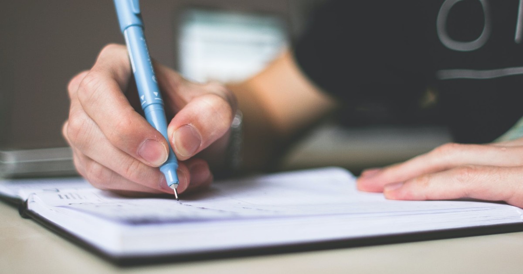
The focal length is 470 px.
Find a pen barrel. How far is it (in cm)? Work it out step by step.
Location: (148, 88)
Endpoints: (131, 25), (177, 183)
Size in pixels = sqrt((177 - 131)^2 + (183 - 25)^2) = 165 px
Actual size ≈ 8.8 cm
Distance from the camera = focal length * actual size / size in pixels = 470 * 8.8 / 165 = 25.1 cm
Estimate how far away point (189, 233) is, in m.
0.171
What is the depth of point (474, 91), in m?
0.370
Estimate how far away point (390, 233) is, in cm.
19.8
